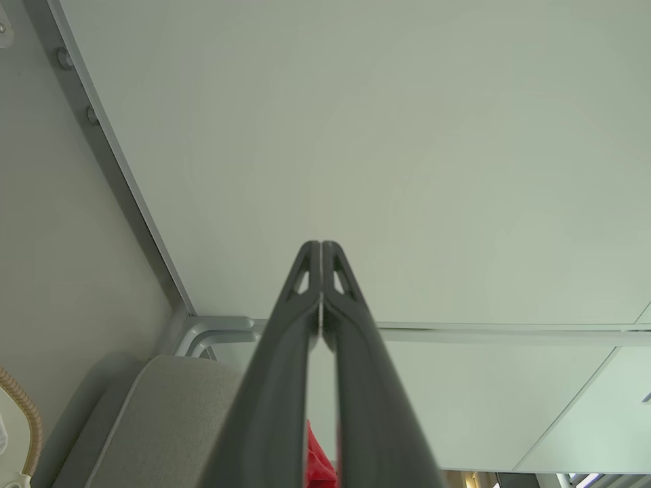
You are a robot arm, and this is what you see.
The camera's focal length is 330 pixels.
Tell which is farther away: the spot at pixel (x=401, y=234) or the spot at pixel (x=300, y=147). the spot at pixel (x=401, y=234)
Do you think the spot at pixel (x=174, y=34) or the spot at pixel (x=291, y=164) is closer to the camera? the spot at pixel (x=174, y=34)
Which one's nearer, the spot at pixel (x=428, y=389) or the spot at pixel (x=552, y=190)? the spot at pixel (x=552, y=190)
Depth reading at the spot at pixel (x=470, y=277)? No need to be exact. 28 inches
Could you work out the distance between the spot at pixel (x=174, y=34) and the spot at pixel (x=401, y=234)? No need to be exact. 21 inches
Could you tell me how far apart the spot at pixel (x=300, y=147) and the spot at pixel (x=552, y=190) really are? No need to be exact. 17 inches
